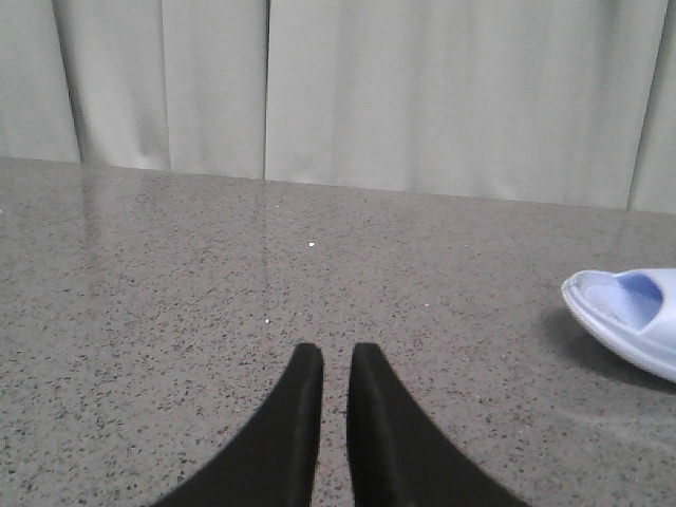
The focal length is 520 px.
distance camera to point <358, 444> (centimetres): 9
Euclidean point <358, 444>–point <445, 444> (centimetres): 2
farther one between point <81, 461> and point <426, 62>: point <426, 62>
